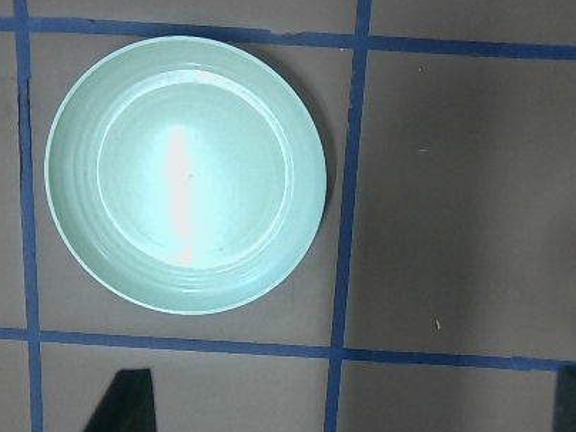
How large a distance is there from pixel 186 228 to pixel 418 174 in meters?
0.178

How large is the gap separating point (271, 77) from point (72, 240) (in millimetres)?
188

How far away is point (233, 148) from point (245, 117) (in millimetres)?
25

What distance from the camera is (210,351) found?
20.22 inches

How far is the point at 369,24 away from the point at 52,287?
0.309 meters

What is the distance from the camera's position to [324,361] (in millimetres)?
511

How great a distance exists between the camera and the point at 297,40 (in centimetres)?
47.3

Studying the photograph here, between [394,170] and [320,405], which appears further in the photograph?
[320,405]

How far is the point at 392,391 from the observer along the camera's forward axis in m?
0.513

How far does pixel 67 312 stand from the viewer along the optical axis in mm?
513

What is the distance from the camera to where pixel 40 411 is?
0.527 meters

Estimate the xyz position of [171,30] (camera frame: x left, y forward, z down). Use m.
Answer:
(0.083, 0.475, -0.133)

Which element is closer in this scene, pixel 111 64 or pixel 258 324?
pixel 111 64

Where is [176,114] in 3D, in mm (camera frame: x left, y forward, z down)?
(81, 482, -74)

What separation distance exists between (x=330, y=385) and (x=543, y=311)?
173 mm

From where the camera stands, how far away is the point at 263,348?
0.512m

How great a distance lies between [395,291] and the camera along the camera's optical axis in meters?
0.500

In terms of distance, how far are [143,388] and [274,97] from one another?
363 millimetres

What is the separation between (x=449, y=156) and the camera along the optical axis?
48.2 cm

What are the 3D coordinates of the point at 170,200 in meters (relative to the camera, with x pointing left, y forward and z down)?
(0.087, 0.493, -0.012)

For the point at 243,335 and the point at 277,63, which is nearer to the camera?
the point at 277,63
